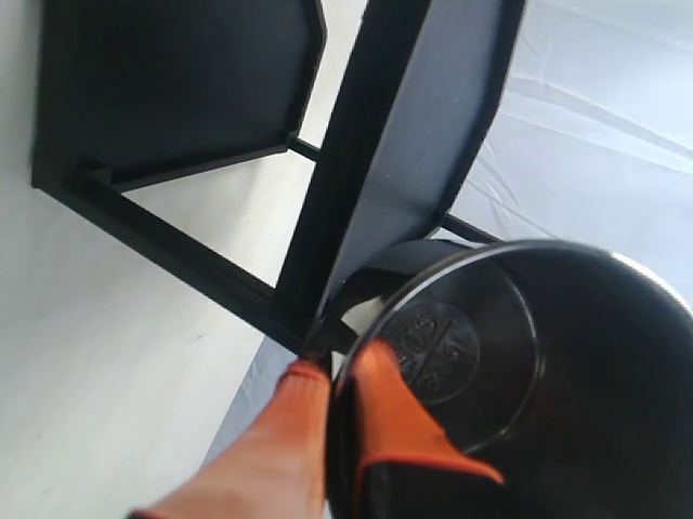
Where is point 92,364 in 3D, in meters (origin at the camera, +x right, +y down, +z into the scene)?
(-0.196, 0.099, 0.417)

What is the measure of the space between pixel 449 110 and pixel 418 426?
25.4cm

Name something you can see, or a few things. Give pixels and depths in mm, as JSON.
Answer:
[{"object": "rack", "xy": [357, 162], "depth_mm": 206}, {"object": "mug", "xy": [509, 358], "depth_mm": 161}]

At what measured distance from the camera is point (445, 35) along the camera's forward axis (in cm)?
22.8

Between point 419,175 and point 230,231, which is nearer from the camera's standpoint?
point 419,175

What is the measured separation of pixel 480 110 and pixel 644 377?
0.279 m

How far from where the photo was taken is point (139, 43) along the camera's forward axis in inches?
11.56

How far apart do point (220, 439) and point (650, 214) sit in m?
0.710

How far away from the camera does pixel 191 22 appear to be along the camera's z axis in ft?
1.052

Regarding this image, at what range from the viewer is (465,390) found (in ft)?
0.534

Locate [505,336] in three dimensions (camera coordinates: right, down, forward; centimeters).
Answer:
(4.8, 3.0, 16.0)

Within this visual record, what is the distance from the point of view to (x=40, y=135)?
27.6 centimetres

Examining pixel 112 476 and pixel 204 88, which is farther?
pixel 112 476

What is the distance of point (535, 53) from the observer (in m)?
0.725

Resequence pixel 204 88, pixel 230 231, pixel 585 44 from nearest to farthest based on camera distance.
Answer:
pixel 204 88 → pixel 230 231 → pixel 585 44

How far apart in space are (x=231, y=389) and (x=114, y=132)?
1.621 ft

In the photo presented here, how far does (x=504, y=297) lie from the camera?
155mm

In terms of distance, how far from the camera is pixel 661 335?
0.422 feet
